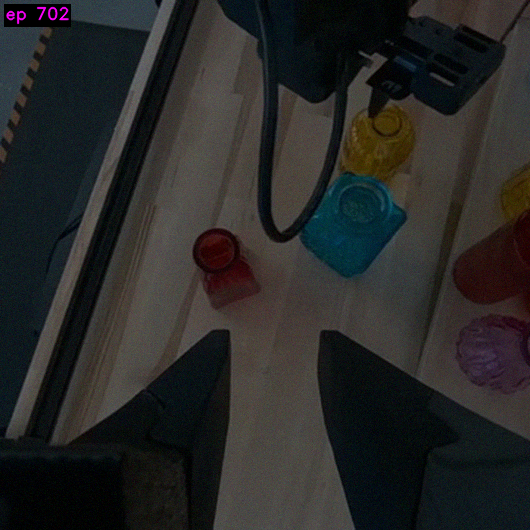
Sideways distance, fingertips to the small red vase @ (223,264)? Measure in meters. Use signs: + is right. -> -0.022
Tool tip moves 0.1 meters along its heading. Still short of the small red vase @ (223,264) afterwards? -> yes
